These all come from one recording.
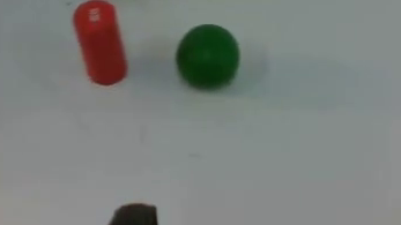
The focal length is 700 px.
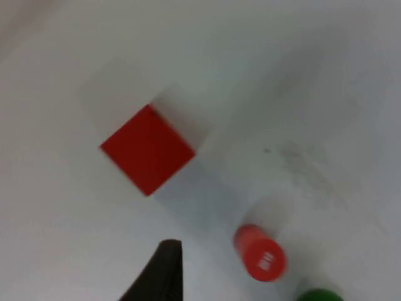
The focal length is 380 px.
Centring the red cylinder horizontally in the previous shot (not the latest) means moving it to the right.
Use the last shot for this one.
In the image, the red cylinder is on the right.
